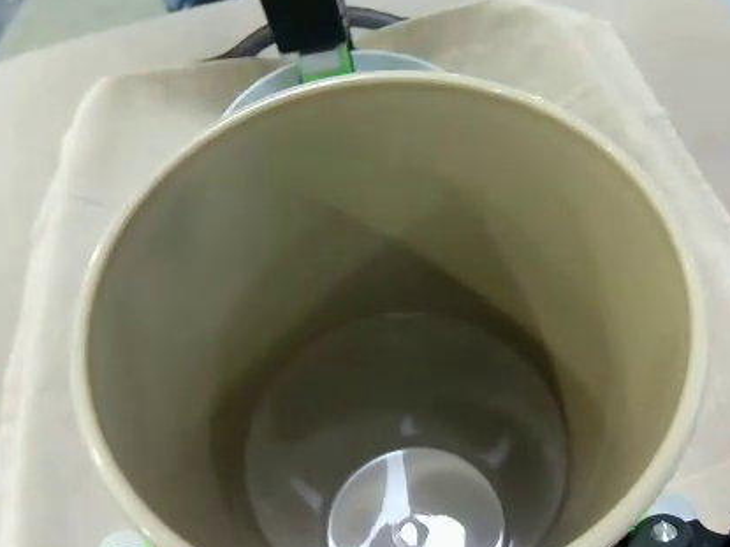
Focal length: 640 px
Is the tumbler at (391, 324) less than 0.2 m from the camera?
Yes
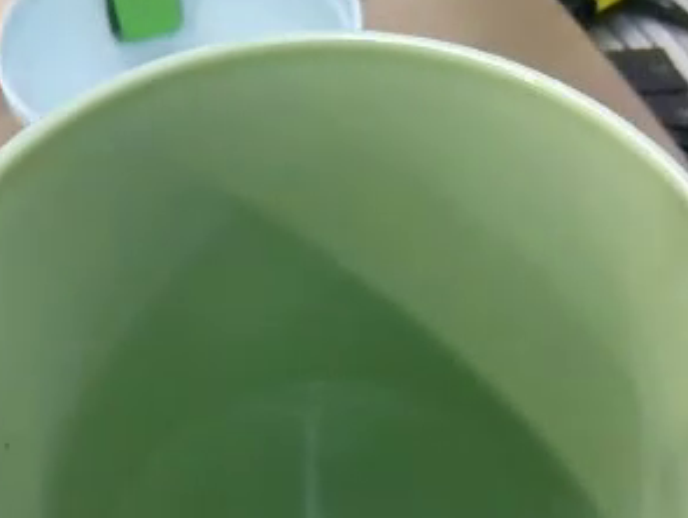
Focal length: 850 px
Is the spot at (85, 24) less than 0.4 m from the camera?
Yes
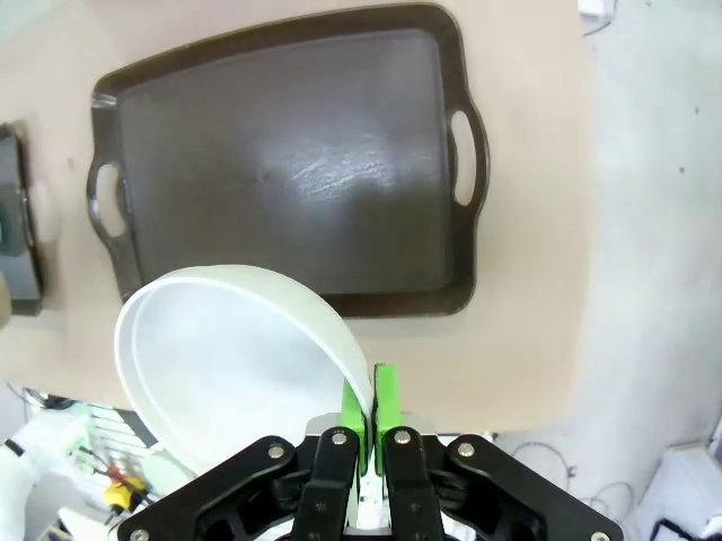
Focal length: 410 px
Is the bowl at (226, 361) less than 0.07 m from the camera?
No
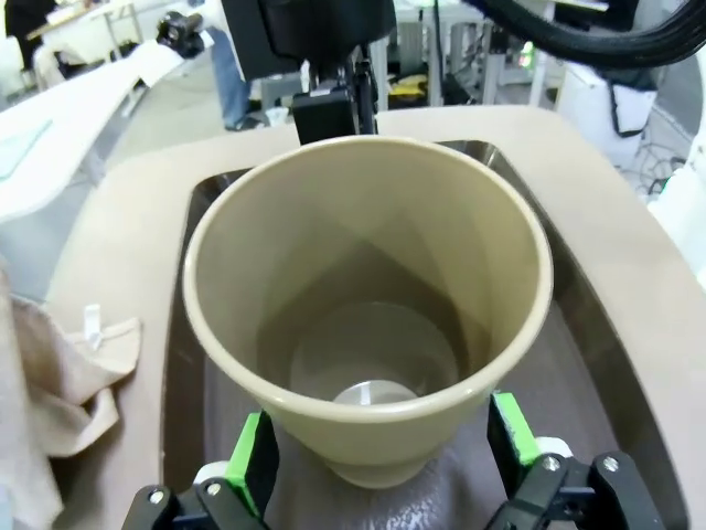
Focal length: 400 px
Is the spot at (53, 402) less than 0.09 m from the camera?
No
